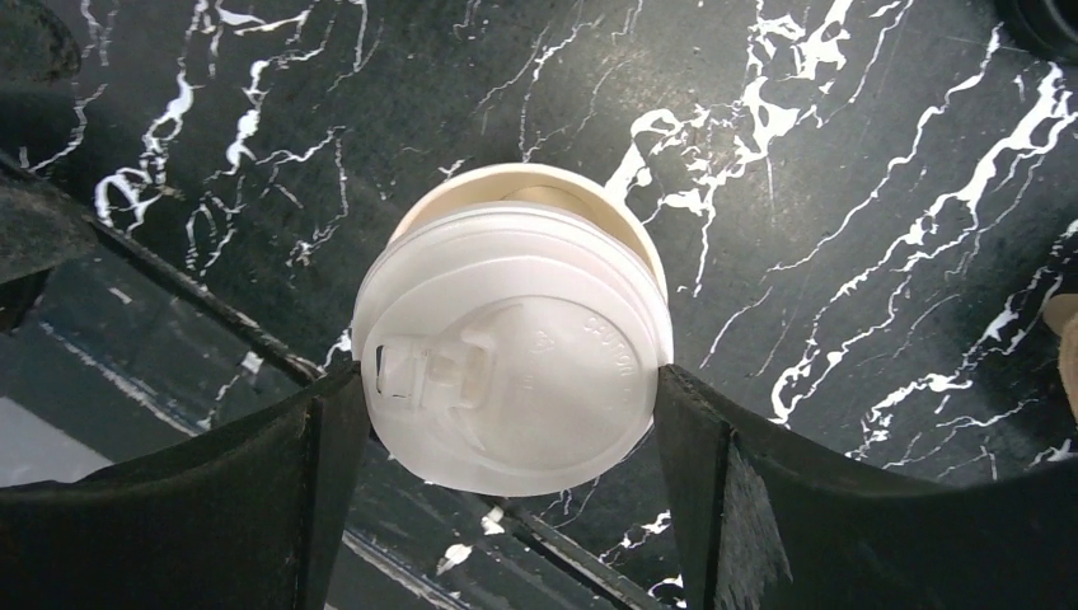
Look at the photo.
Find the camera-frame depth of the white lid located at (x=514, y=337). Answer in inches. 5.4
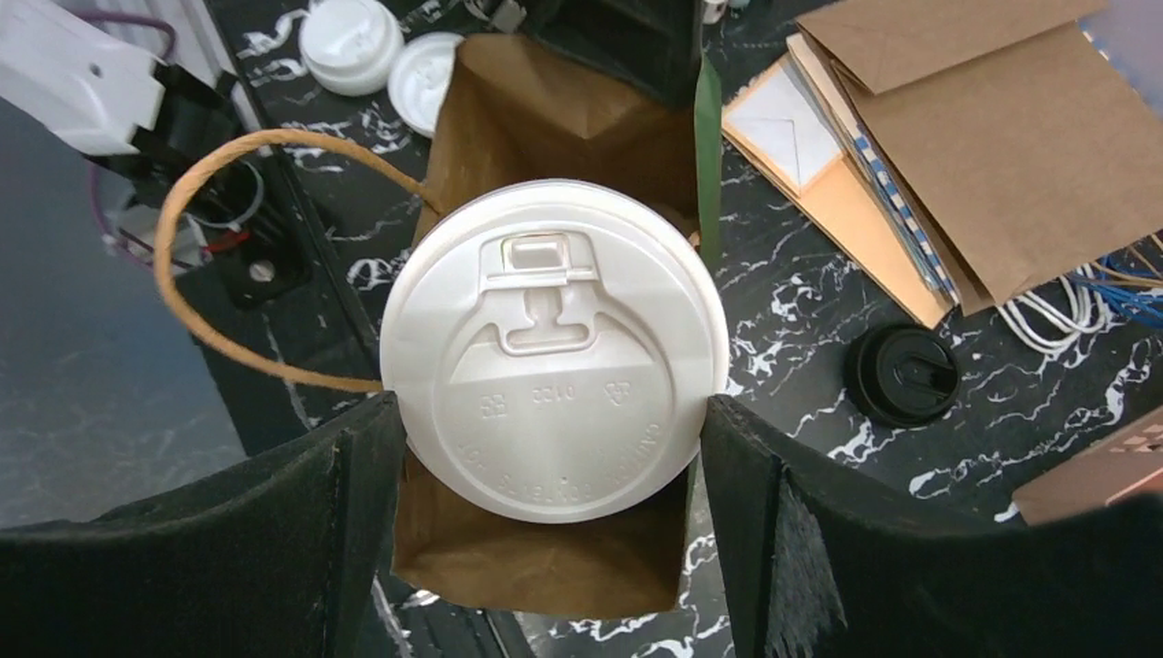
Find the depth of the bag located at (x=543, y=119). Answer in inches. 10.0
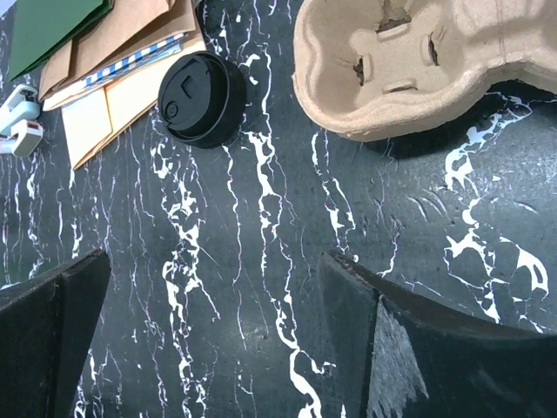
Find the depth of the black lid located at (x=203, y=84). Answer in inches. 13.2
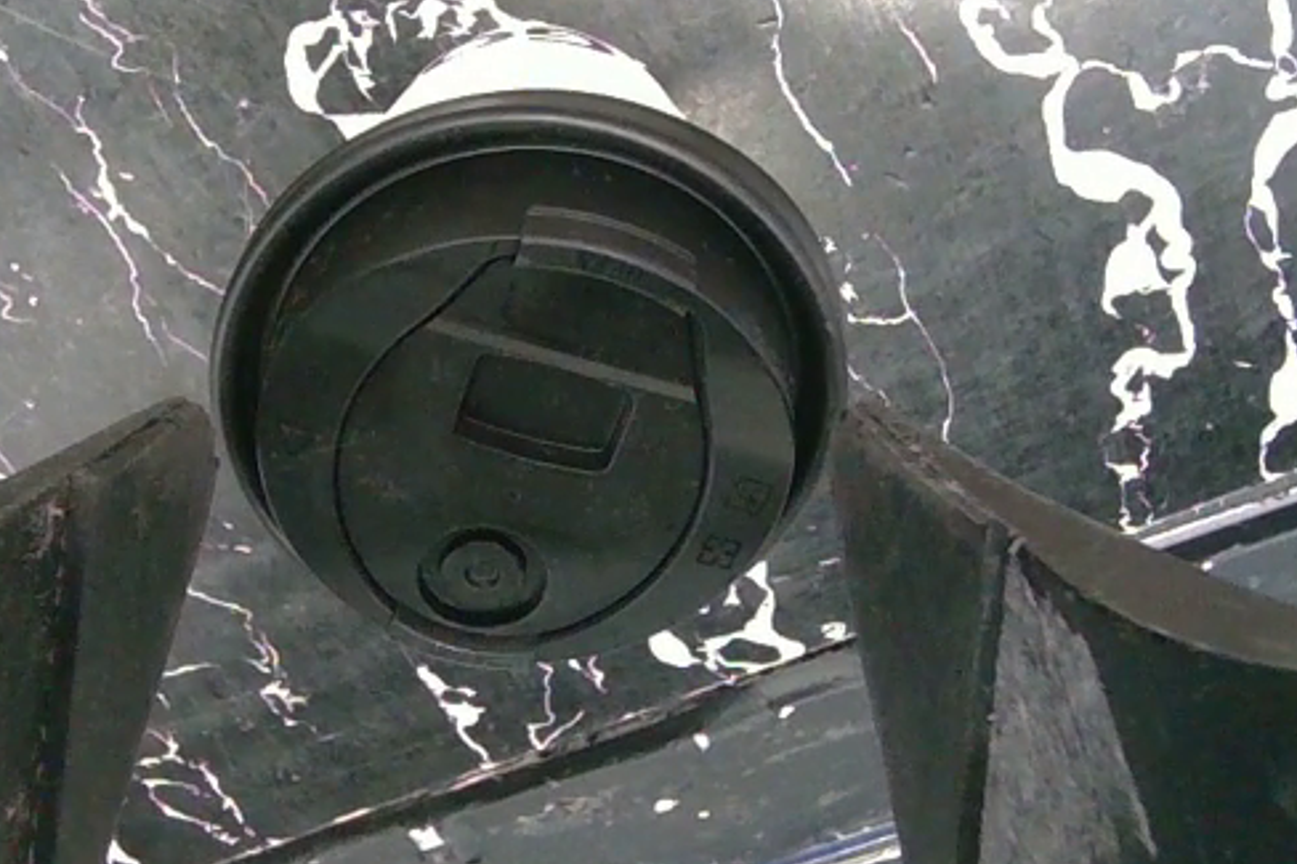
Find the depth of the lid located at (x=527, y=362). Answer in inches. 5.7
